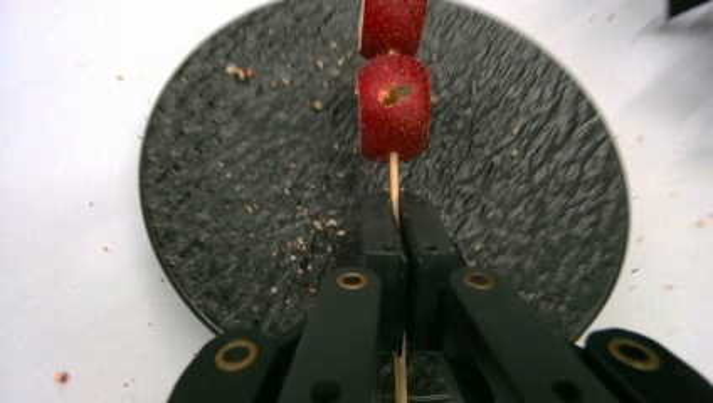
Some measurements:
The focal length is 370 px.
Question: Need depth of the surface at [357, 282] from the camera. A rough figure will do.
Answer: 7 centimeters

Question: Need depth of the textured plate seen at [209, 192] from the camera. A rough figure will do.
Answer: 15 centimeters

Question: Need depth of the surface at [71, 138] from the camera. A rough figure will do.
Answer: 17 centimeters

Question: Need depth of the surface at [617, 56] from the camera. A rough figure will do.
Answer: 23 centimeters

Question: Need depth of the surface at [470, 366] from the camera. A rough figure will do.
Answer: 7 centimeters

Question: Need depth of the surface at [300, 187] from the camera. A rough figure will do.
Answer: 16 centimeters

